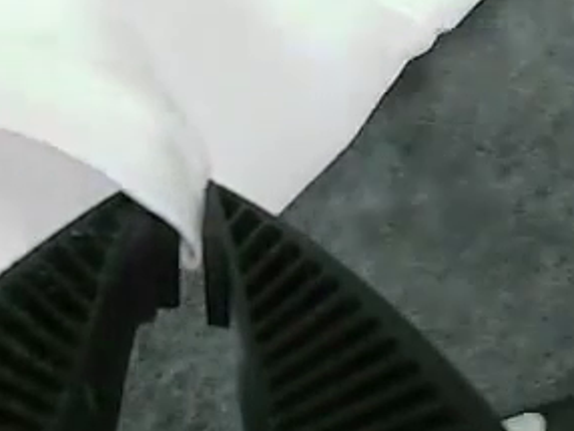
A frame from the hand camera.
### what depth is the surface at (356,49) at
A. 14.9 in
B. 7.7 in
B

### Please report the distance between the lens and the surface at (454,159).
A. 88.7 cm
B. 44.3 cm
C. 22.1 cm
C

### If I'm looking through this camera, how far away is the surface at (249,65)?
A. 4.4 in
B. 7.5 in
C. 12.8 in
B

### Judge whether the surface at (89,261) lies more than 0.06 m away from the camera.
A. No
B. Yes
B

